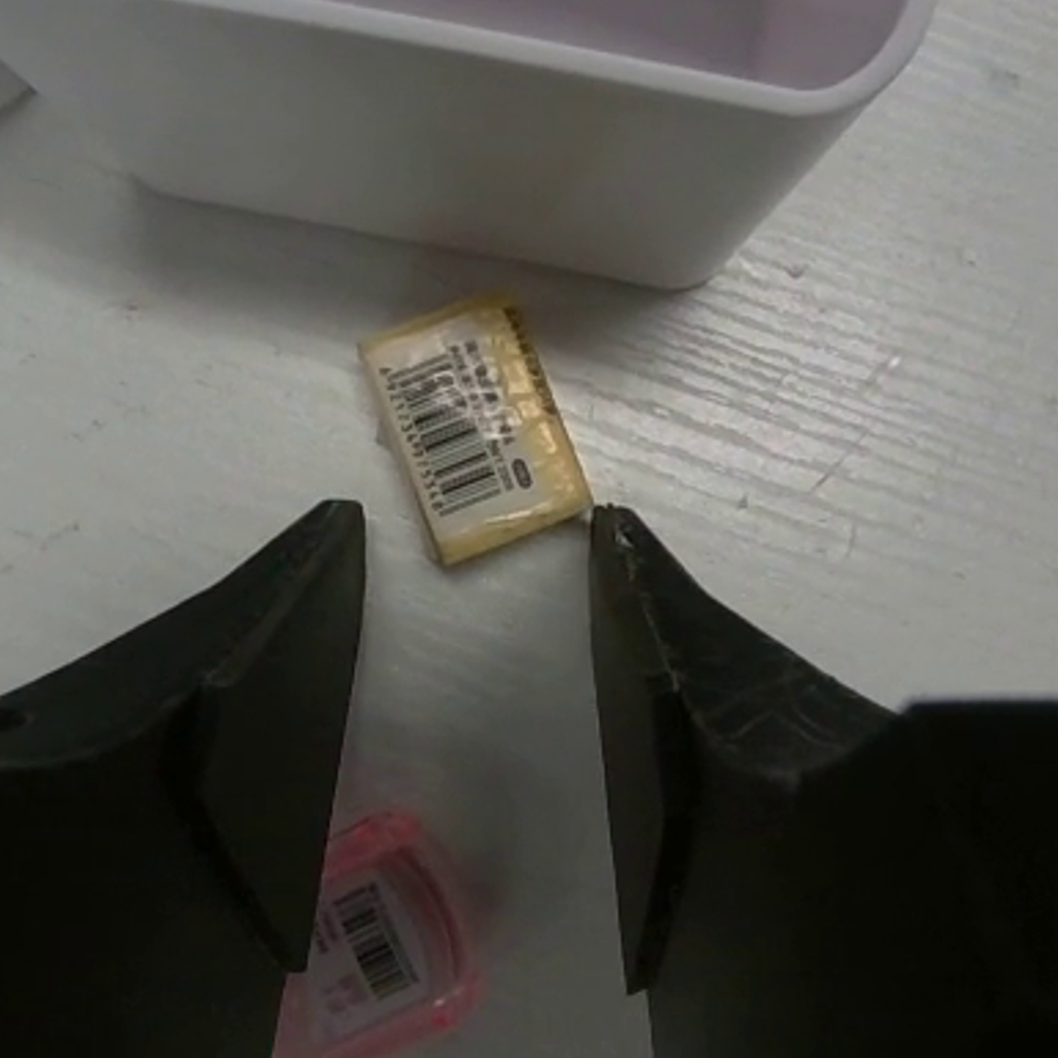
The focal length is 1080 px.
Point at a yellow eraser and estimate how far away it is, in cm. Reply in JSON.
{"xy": [460, 383], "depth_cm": 14.3}
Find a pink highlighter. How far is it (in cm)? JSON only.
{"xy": [394, 976], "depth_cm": 13.3}
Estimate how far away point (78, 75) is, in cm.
11.3
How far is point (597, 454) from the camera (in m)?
0.155
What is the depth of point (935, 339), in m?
0.156
